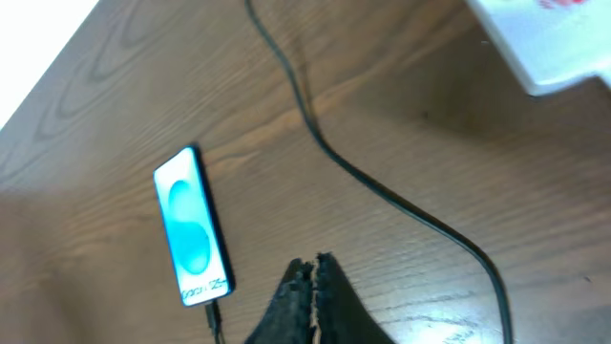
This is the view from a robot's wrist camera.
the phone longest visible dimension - 6.1 in
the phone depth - 12.2 in
